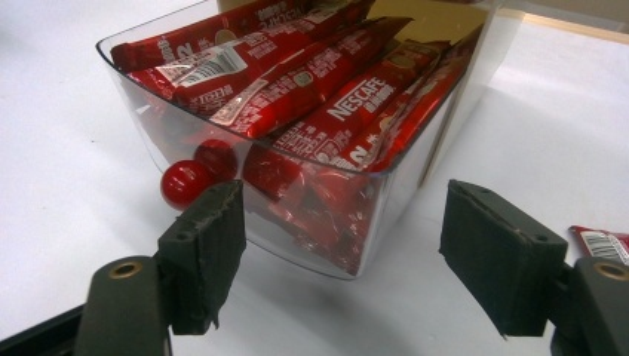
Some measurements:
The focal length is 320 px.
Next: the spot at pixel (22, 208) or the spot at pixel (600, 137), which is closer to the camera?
the spot at pixel (22, 208)
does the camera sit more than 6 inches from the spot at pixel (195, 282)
no
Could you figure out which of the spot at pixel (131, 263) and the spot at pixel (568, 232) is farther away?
the spot at pixel (568, 232)
